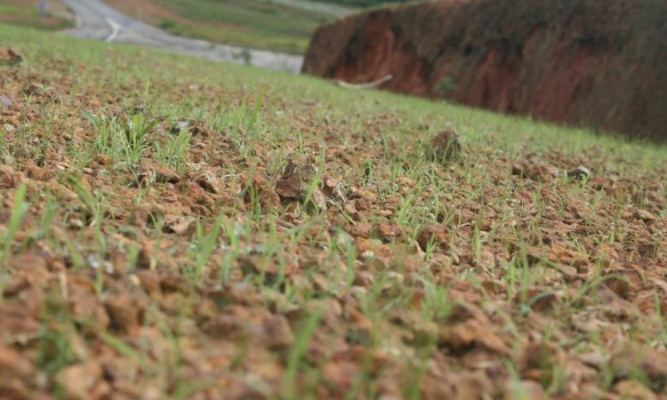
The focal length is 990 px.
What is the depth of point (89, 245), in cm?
84.8
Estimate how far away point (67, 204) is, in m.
0.94
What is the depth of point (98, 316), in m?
0.74
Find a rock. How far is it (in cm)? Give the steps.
Pixel: (300, 183)
Opposite edges: (283, 170), (325, 204)
Size in the image = sqrt((325 - 283)^2 + (204 - 170)^2) = 54 px
Physical size: about 6.0 cm
Depth = focal length * physical size / size in the image = 990 * 6.0 / 54 = 110.0 cm
